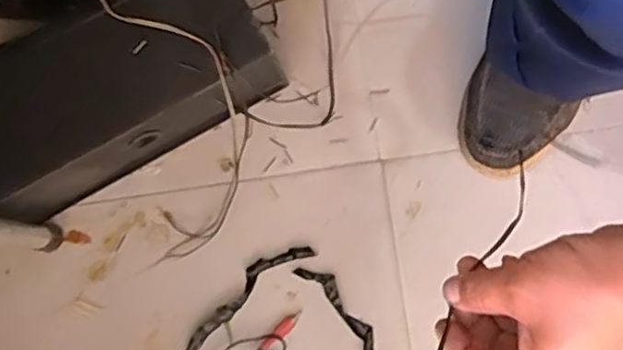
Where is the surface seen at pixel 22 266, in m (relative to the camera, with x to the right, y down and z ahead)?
(-0.271, 0.081, 0.657)

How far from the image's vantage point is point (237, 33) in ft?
1.791

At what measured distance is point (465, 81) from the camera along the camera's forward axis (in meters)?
0.639

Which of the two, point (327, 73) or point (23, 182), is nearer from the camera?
point (23, 182)

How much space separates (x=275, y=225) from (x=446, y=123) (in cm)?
19.3

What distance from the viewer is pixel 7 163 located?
56.3cm

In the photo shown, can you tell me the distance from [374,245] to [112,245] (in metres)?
0.250

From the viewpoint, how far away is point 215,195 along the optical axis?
0.649 meters

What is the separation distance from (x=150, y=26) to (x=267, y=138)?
16.6cm

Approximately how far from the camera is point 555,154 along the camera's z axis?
63.4 centimetres

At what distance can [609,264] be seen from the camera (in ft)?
1.075

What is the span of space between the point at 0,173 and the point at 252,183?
8.59 inches

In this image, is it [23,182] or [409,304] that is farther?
[409,304]

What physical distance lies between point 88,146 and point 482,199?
35.8cm

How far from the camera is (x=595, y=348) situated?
33.8 cm

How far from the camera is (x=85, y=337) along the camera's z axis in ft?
2.116

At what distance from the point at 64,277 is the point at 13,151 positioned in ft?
0.475

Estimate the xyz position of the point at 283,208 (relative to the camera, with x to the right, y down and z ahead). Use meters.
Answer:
(-0.025, 0.028, 0.645)

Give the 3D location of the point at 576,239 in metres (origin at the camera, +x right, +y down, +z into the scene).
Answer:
(0.142, 0.033, 0.351)

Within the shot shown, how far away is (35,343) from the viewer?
2.131 feet

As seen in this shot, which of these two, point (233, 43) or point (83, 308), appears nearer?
point (233, 43)
